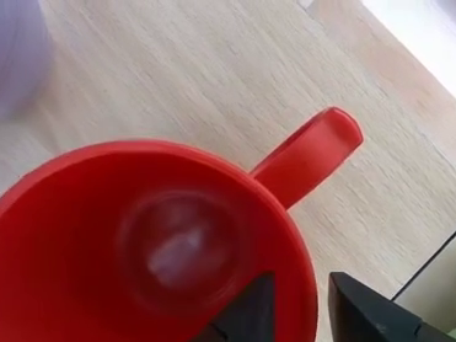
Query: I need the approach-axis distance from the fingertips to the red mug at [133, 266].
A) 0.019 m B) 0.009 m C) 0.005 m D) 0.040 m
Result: D
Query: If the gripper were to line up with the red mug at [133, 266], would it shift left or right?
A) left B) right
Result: A
